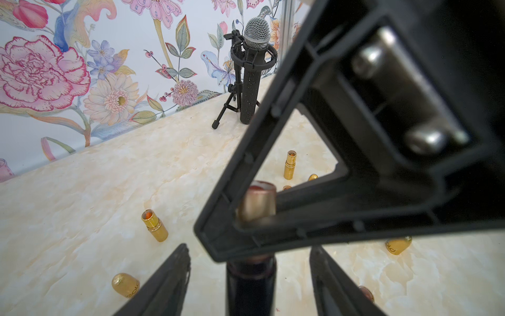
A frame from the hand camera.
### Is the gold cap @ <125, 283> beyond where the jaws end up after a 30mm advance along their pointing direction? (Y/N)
Y.

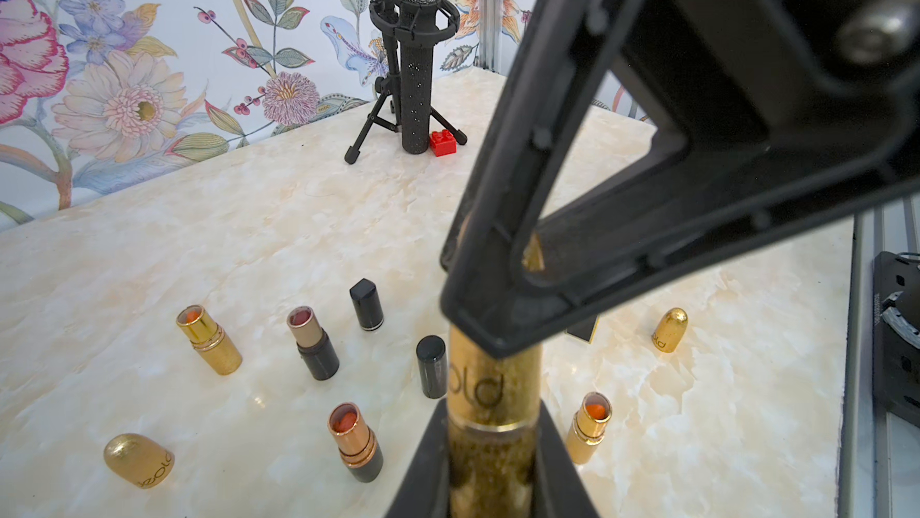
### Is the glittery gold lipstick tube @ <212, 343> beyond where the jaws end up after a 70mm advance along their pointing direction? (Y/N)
Y.

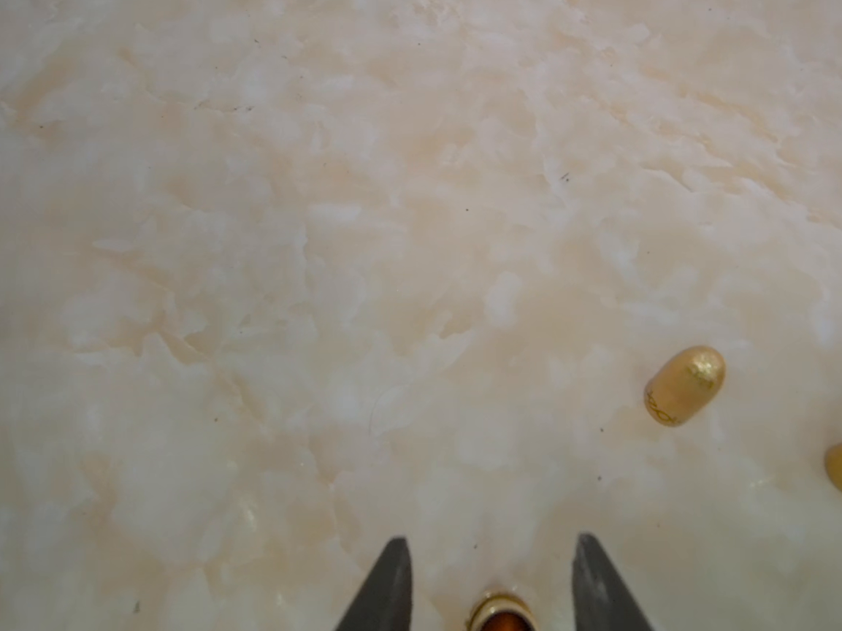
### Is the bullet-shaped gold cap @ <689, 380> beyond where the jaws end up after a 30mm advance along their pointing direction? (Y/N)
Y.

